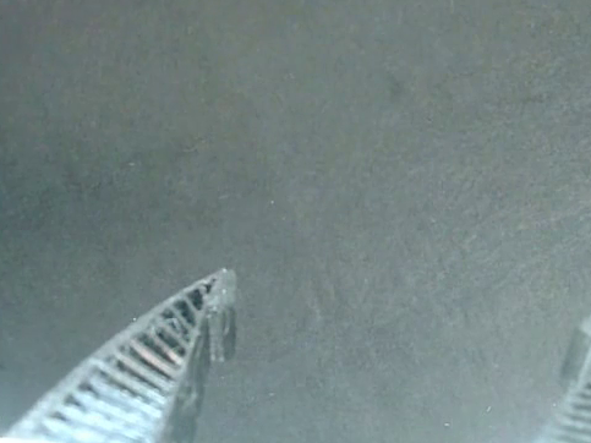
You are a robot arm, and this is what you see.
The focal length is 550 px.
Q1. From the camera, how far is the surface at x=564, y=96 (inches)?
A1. roughly 10.2 inches

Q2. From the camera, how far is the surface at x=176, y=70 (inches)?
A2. roughly 10.9 inches

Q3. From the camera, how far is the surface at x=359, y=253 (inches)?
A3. roughly 10.5 inches

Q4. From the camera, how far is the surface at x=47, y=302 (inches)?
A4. roughly 11.0 inches

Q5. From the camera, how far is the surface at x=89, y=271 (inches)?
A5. roughly 11.0 inches

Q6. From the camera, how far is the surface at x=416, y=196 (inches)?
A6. roughly 10.4 inches

